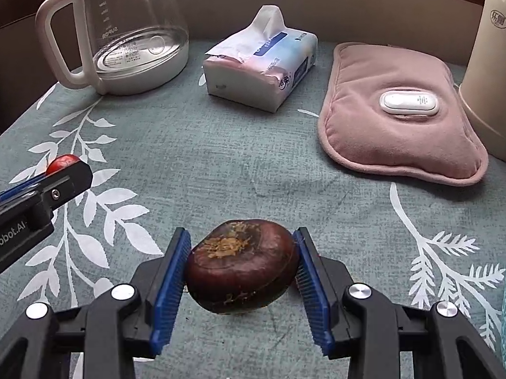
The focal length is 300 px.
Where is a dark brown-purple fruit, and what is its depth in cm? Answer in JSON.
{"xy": [241, 265], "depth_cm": 9.3}
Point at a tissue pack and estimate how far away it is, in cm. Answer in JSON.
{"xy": [262, 62], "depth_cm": 29.6}
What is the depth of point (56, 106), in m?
0.356
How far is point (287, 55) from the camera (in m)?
0.309
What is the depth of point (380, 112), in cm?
25.7
